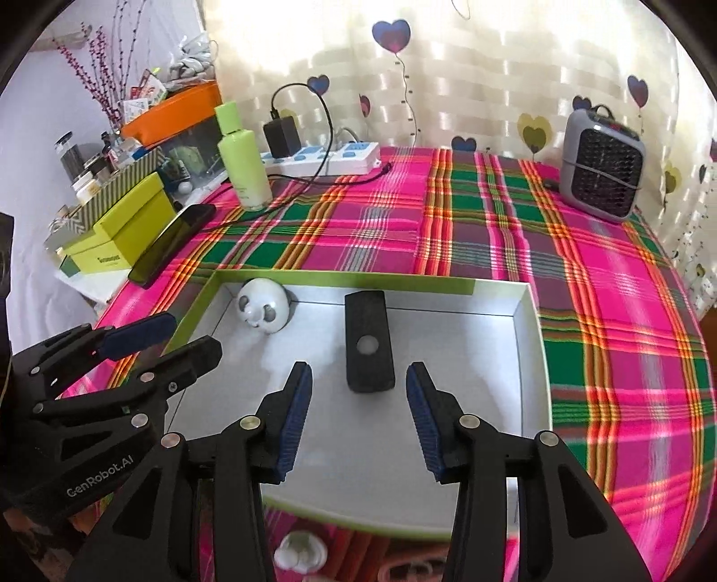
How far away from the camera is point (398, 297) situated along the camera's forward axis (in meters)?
0.188

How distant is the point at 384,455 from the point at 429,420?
0.074 meters

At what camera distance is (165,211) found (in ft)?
1.262

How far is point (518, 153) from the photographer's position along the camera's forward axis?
382mm

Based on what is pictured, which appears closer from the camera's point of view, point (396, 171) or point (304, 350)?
point (304, 350)

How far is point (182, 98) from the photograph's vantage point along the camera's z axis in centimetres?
32.7

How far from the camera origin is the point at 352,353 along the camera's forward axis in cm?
15.8

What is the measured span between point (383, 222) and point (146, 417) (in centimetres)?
25.7

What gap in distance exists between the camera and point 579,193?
234 millimetres

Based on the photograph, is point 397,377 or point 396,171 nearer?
point 397,377

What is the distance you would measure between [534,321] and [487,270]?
0.083 meters

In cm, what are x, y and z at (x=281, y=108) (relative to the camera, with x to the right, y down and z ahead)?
(-15.5, -39.6, 45.2)

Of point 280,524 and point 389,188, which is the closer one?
point 280,524

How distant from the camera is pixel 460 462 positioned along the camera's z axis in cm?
6.5

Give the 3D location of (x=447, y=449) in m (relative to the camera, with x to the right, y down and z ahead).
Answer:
(0.027, 0.044, 0.069)

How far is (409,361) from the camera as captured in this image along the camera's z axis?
172 millimetres

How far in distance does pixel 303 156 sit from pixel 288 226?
17.0 cm

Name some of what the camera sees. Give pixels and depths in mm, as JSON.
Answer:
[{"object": "black charger", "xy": [281, 137], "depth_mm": 368}]
